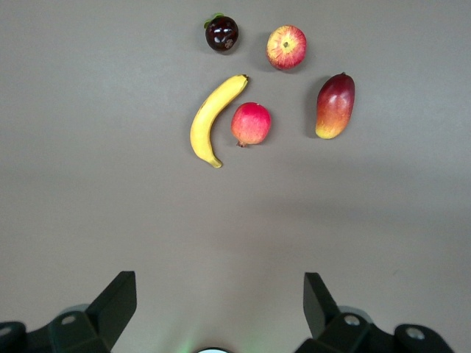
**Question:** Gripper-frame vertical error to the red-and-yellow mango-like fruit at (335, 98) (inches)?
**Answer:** up by 7.0

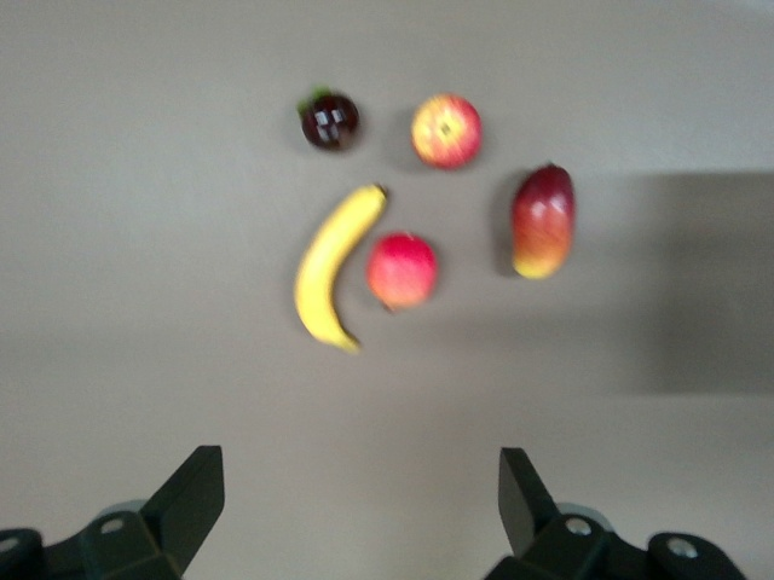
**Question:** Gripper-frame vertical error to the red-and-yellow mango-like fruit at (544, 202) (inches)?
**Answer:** up by 5.1

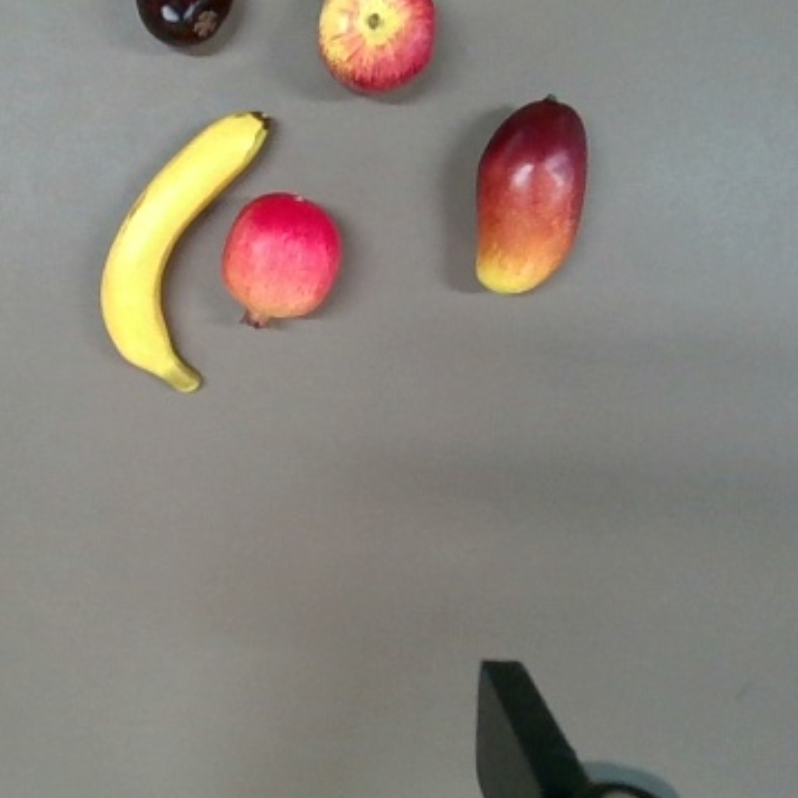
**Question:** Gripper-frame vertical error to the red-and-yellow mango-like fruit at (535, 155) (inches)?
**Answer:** up by 6.5

